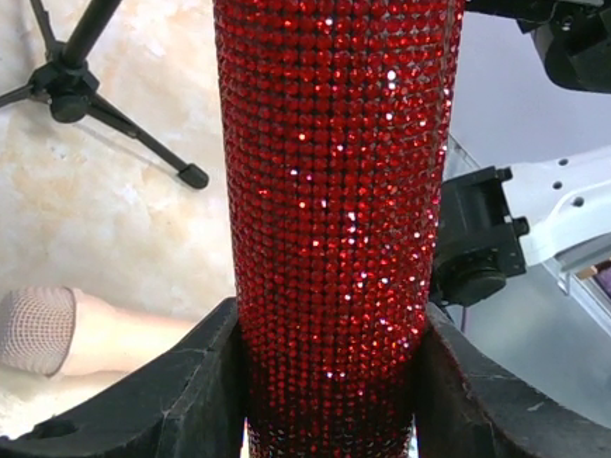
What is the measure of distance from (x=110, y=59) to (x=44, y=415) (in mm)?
276

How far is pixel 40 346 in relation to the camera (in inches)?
12.07

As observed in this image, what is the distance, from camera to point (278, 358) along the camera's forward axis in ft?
0.371

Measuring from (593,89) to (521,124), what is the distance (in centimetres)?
48.9

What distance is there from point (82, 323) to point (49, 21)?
259 mm

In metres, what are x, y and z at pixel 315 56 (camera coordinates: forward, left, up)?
(0.085, -0.001, 0.024)

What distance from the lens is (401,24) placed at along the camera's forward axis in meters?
0.084

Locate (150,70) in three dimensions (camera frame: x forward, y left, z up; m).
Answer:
(0.502, 0.126, 0.129)

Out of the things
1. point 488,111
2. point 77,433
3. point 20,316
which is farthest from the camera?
point 488,111

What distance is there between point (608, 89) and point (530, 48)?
443mm

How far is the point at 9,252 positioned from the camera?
1.176ft

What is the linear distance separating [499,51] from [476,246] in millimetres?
359

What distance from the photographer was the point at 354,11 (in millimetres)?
81

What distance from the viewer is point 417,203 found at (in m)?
0.101

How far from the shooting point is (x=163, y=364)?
9.9cm

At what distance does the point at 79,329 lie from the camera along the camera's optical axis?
0.314 metres

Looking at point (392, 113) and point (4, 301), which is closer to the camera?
point (392, 113)

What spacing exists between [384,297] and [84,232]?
0.330 m

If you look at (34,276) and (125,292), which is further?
(125,292)

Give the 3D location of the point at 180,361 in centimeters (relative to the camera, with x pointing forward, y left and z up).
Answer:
(10.1, 2.1, -2.2)

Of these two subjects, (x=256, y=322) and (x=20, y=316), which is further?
(x=20, y=316)

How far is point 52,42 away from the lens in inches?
16.04

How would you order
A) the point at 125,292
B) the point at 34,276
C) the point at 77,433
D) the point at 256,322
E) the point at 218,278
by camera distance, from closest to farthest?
1. the point at 77,433
2. the point at 256,322
3. the point at 34,276
4. the point at 125,292
5. the point at 218,278
